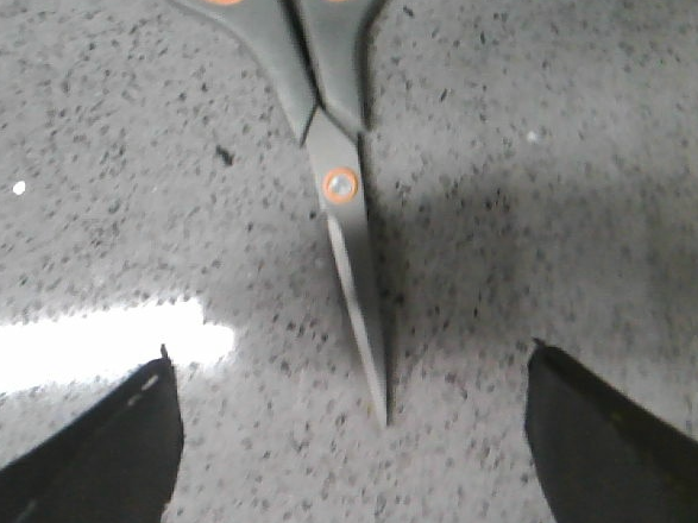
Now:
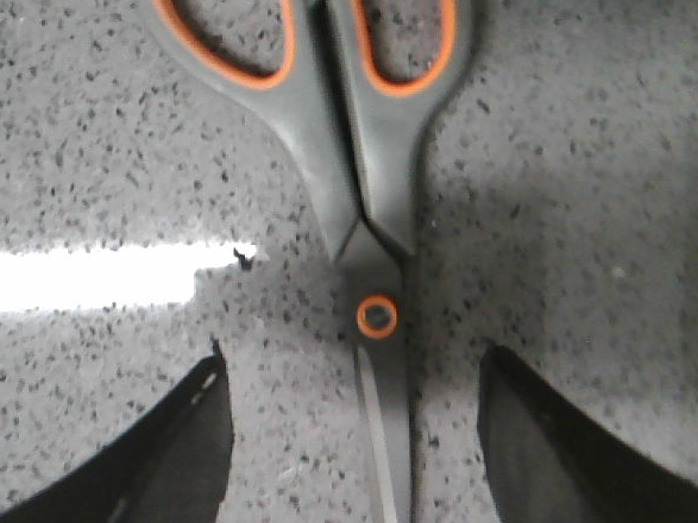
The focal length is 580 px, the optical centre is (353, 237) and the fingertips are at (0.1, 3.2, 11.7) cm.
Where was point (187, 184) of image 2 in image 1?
[174, 97]
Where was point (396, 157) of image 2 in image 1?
[342, 49]
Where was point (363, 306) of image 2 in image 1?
[327, 178]
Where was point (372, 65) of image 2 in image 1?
out of view
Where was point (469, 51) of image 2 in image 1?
out of view
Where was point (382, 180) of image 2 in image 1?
[332, 68]
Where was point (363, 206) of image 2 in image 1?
[319, 94]
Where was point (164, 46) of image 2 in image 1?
out of view
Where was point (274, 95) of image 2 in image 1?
[239, 7]
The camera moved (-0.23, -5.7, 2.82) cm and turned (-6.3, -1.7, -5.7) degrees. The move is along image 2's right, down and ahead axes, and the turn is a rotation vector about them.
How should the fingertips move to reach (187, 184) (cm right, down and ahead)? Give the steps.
Same point in image 1: (174, 97)
Lens distortion: small
Corrected for the turn = (174, 97) rotated by (6.3, 1.7, 5.7) degrees = (205, 12)
Disparity in y = 12 − 184 = -172 px
Pixels from centre = 12 − 237 = -225 px
Depth = (focal length × move down − pixels from centre × move ahead) / disparity = (580 × (-5.7) − (-225) × 2.82) / (-172) = (-3306 − (-634.5)) / (-172) = -2671.5 / (-172) = 15.5 cm
Right of the camera = (x − centre x) × depth / focal length = (187 − 353) × 15.5 / 580 = -4.4 cm
Down from the camera = (y − centre y) × depth / focal length = (184 − 237) × 15.5 / 580 = -1.4 cm
From the fingertips = (right, down, depth) − fingertips = (-4.4, -1.4, 15.5) − (0.1, 3.2, 11.7) = (-4.5, -4.6, 3.8) cm
Between the fingers? no
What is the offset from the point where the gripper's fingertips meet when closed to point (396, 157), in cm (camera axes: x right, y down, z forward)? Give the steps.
Same point in image 1: (342, 49)
Lens distortion: small
Corrected for the turn = (342, 49) rotated by (6.3, 1.7, 5.7) degrees = (382, -24)
Disparity in y = -24 − 157 = -181 px
Pixels from centre = -24 − 237 = -261 px
Depth = (focal length × move down − pixels from centre × move ahead) / disparity = (580 × (-5.7) − (-261) × 2.82) / (-181) = (-3306 − (-736.02)) / (-181) = -2569.98 / (-181) = 14.2 cm
Right of the camera = (x − centre x) × depth / focal length = (396 − 353) × 14.2 / 580 = 1.1 cm
Down from the camera = (y − centre y) × depth / focal length = (157 − 237) × 14.2 / 580 = -2.0 cm
From the fingertips = (right, down, depth) − fingertips = (1.1, -2.0, 14.2) − (0.1, 3.2, 11.7) = (1.0, -5.2, 2.5) cm
Between the fingers? no
